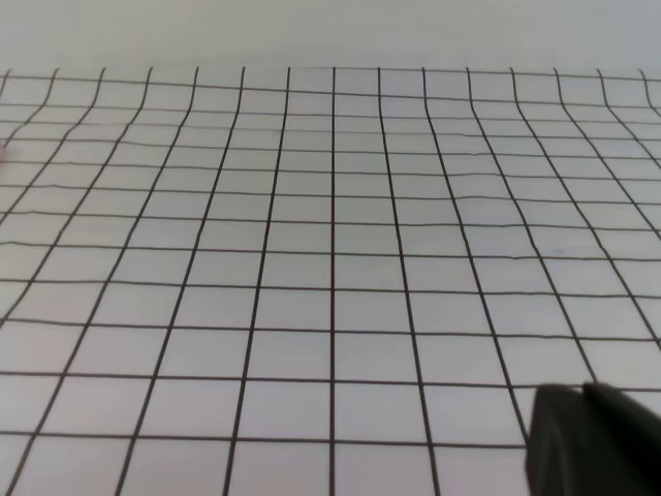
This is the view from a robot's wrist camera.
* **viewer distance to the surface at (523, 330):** 42cm.
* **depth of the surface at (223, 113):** 64cm.
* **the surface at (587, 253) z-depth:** 49cm.
